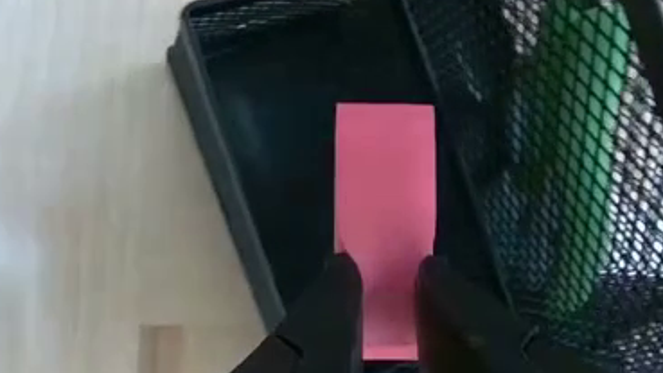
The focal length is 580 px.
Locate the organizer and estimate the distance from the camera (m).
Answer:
(243, 203), 0.135 m

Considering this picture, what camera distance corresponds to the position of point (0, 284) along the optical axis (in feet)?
0.464

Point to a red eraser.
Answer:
(385, 221)

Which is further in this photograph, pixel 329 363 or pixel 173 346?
pixel 173 346

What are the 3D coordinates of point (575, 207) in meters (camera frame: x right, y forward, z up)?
(0.048, 0.113, -0.004)

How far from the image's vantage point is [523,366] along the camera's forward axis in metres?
0.067

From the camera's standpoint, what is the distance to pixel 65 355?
0.145 metres

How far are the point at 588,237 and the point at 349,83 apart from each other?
8.1 centimetres

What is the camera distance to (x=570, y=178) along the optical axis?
112mm

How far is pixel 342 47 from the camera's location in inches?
6.56

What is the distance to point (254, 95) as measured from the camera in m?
0.158

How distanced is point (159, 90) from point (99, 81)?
1.5cm

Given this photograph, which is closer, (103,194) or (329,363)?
(329,363)

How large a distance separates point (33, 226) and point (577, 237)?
0.411 ft

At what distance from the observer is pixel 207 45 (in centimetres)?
15.2

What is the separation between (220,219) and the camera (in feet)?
0.521

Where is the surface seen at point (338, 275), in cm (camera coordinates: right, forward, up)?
(0.1, 9.5, -1.4)

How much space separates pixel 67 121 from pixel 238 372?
0.352 feet
